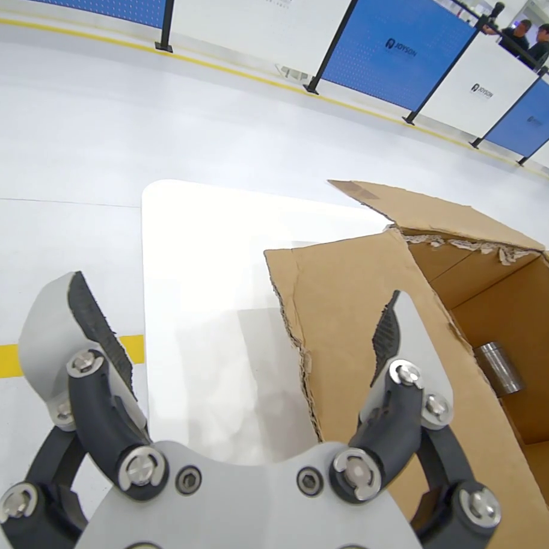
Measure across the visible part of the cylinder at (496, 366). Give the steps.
Physical size: about 7.1 cm
Edges: (483, 344), (512, 393)
Size in pixels = sqrt((512 - 483)^2 + (393 - 344)^2) = 57 px
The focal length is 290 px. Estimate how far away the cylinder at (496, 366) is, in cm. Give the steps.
Distance = focal length * physical size / size in pixels = 290 * 7.1 / 57 = 36.1 cm
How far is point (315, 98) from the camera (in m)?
2.778
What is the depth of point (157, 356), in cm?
27.3
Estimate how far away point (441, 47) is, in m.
2.727
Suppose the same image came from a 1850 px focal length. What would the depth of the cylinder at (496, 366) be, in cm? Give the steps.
Distance = focal length * physical size / size in pixels = 1850 * 7.1 / 57 = 230.4 cm
